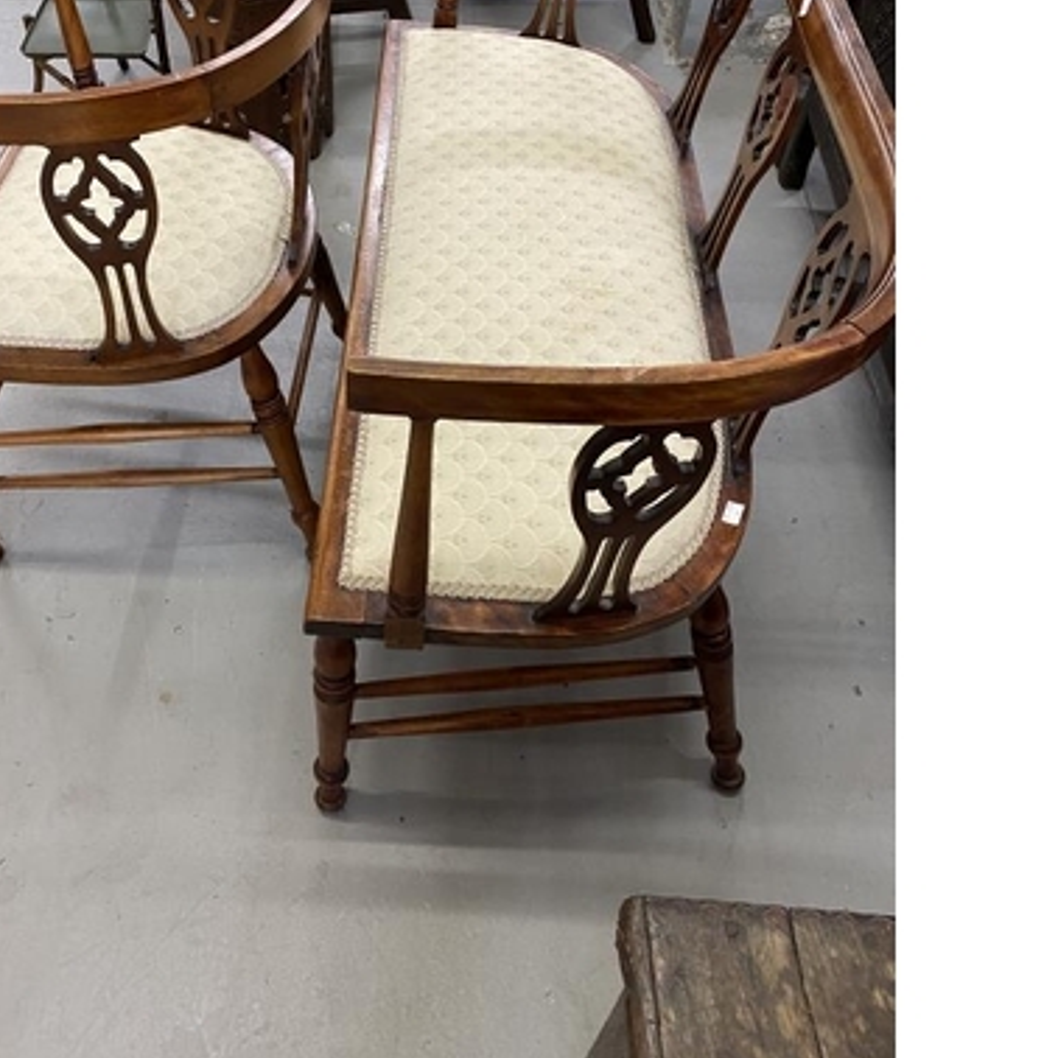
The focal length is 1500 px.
Question: Check whether the chair back rail at (138, 93) lies at a greater depth than the chair foot at (717, 689). (Y/N)
Answer: N

Question: Check whether the spot at (275, 292) lies at a greater depth than the spot at (496, 499). (Y/N)
Answer: Y

Question: How far apart are the chair back rail at (138, 93) and the chair foot at (717, 689) in real space, point to point? A rough figure will do.
Answer: Approx. 0.9 m

Question: Range to the spot at (603, 275)? A rough figure will do.
Answer: Approx. 1.7 m

